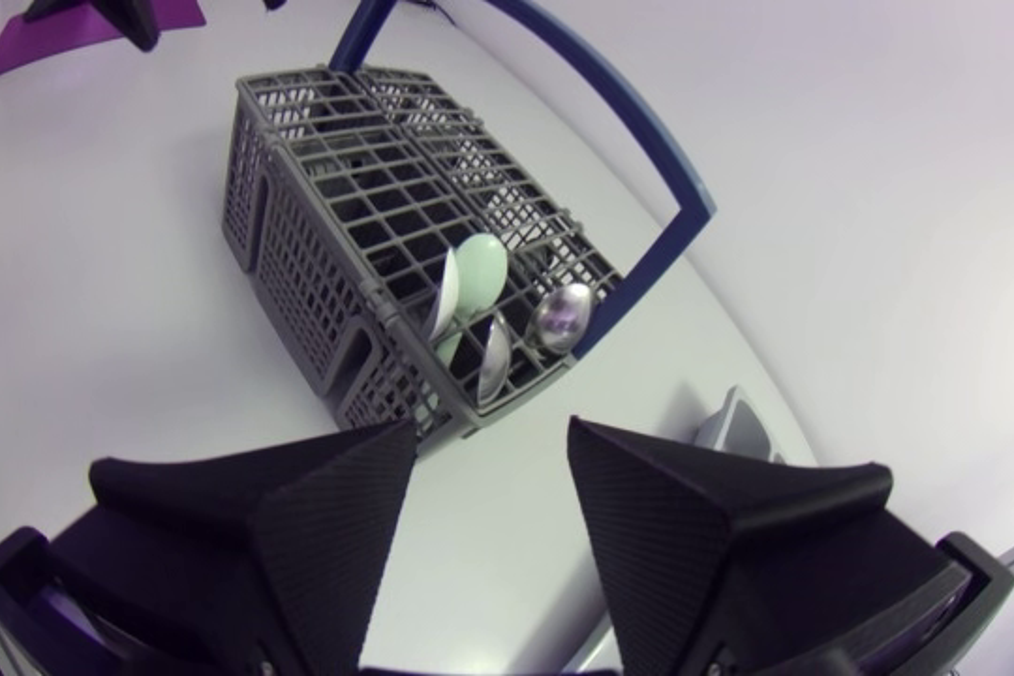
the spoon at (562, 312) real width: 2.2 cm
